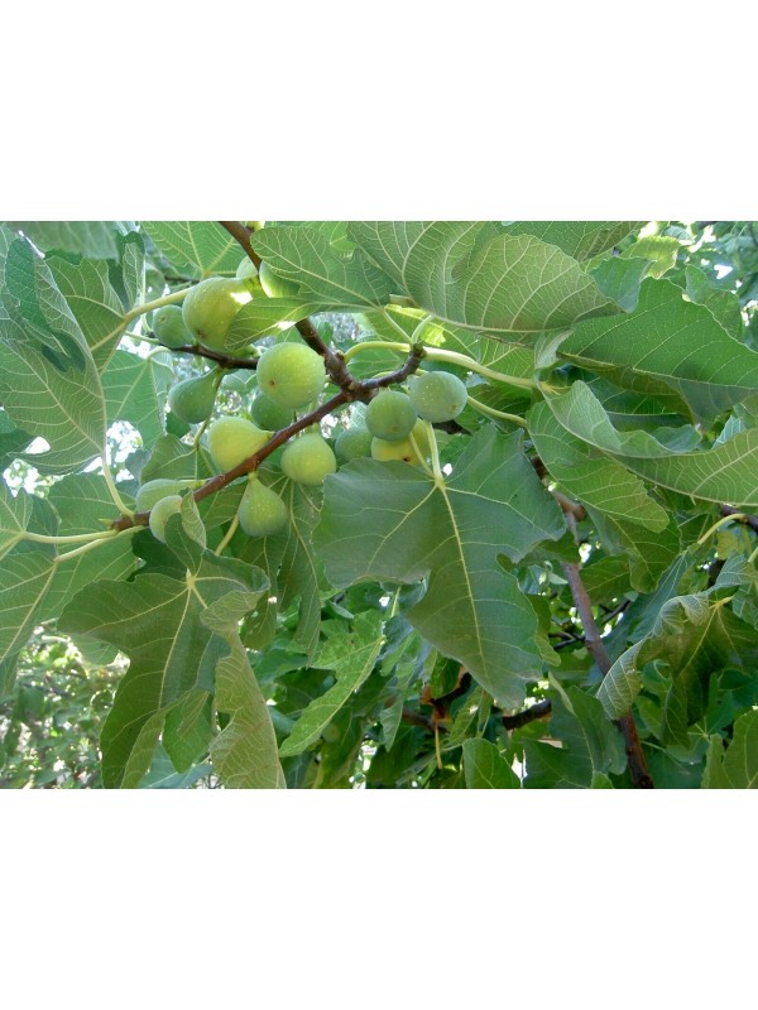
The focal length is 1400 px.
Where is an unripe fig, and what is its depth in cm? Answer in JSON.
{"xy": [215, 308], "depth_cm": 76.3}
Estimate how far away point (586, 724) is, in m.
0.956
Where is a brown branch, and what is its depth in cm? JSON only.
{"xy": [286, 436], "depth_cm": 81.7}
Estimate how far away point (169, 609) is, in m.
0.809
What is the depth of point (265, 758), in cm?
74.0
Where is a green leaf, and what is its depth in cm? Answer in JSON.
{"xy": [161, 640], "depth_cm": 81.1}
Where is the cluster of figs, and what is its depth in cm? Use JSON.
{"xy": [282, 407], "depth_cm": 78.0}
